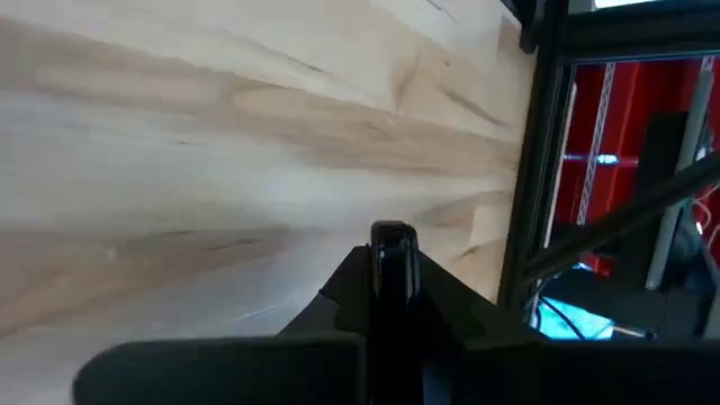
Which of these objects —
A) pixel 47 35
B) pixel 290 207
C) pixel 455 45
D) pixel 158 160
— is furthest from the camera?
pixel 455 45

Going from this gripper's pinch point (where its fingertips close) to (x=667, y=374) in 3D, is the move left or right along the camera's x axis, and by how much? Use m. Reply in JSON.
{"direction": "right", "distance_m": 0.022}

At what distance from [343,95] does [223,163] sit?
63 millimetres

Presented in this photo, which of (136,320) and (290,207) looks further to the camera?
(290,207)

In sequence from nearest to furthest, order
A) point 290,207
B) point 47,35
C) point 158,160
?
point 47,35 < point 158,160 < point 290,207

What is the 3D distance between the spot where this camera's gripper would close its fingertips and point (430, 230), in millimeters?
134

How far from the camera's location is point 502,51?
28.0cm

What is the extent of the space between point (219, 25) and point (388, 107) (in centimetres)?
9.2

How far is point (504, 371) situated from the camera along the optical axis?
5.1cm

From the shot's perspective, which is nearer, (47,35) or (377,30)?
(47,35)

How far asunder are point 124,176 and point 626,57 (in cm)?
38.1

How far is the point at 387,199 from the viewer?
19.6 cm

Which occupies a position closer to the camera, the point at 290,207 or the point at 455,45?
the point at 290,207

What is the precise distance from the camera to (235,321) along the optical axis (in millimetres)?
135

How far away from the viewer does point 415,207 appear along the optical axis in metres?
0.219

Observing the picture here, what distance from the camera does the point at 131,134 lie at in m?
0.099

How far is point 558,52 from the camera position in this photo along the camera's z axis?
1.114 ft

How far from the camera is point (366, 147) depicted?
17.6 cm

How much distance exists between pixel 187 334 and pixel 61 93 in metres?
0.080

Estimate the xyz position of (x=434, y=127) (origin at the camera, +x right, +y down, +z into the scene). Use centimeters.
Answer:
(4.5, -4.5, 22.1)

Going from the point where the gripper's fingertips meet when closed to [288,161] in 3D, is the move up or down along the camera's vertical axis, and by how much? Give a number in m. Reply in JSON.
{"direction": "up", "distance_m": 0.034}

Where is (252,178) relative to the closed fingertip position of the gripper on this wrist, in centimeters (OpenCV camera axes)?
(-4.9, -2.7, 2.1)

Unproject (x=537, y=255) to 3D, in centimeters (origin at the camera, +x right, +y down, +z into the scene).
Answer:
(17.9, 5.4, 36.7)

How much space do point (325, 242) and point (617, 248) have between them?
0.659 metres

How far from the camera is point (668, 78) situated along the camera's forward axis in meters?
1.616

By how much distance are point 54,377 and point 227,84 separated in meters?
0.094

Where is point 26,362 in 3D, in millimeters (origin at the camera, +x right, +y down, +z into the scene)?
(-82, 40, 90)
